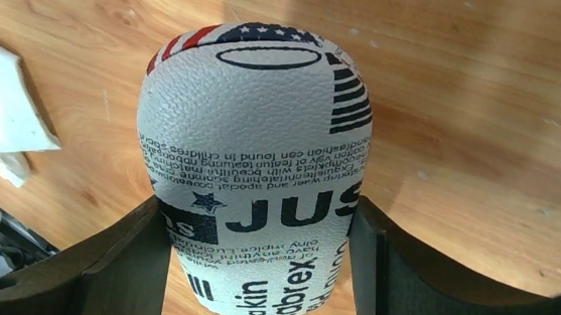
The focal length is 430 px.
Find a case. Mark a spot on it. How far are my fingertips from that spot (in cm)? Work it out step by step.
Where the fingertips would meet: pixel (262, 205), depth ≈ 14.9 cm
Case: pixel (260, 181), depth ≈ 11.3 cm
Ahead = object depth − fingertip depth = 11.3 − 14.9 = -3.6 cm
Right of the fingertips ≈ 0.1 cm
Down from the fingertips ≈ -1.1 cm
Distance = √(ahead² + right² + down²) = √((-3.6)² + 0.1² + (-1.1)²) = 3.8 cm
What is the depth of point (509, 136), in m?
0.130
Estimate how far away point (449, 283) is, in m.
0.076
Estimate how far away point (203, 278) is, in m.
0.141
